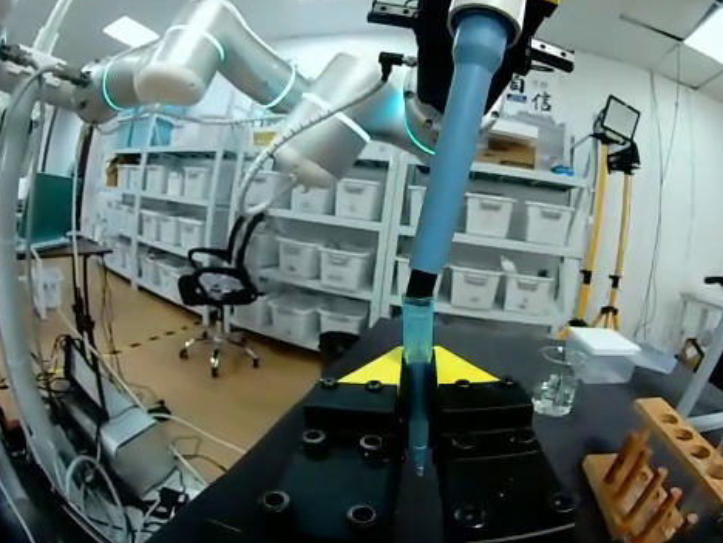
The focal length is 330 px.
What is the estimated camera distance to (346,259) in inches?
74.90

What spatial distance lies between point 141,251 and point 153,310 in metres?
0.770

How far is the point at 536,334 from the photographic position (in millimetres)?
1927

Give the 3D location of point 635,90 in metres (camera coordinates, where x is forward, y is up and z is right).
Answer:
(1.637, 1.443, 2.194)

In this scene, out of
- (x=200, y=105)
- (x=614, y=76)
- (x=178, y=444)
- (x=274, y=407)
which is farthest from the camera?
(x=200, y=105)

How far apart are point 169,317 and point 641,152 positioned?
13.191 ft

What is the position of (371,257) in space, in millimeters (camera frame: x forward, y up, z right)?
(1992, 85, 61)

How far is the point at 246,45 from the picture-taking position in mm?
436

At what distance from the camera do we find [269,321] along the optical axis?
2.229 m

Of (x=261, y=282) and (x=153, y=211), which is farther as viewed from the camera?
(x=153, y=211)

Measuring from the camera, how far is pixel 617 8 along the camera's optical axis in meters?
1.089

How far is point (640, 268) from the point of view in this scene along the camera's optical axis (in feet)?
5.916

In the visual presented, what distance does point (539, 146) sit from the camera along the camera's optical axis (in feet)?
6.504

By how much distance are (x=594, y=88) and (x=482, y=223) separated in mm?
1593

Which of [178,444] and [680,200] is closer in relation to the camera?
[178,444]

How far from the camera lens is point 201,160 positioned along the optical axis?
8.902 ft

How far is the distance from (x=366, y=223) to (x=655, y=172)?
2.286 m
